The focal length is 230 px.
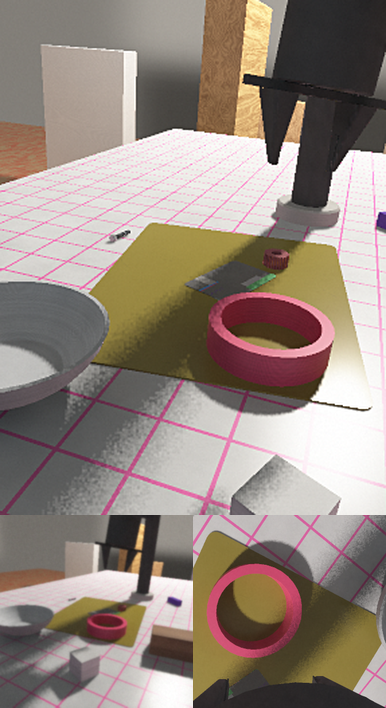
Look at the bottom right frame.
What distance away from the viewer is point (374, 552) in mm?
269

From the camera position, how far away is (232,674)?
9.86 inches

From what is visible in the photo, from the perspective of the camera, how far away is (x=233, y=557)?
0.732ft

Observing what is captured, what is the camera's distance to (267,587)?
240 mm

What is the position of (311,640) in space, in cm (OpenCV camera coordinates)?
(2.5, 3.3, 26.9)

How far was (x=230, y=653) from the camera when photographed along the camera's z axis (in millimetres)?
244

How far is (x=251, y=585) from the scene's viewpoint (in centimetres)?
23.5

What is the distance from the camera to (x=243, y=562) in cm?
22.7

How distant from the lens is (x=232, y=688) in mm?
253

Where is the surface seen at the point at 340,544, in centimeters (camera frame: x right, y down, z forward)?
(5.3, -7.1, 25.6)

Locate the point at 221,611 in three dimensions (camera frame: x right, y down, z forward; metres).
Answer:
(-0.072, 0.000, 0.231)

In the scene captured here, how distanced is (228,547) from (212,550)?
0.051 feet

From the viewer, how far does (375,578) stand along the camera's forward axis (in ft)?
0.907
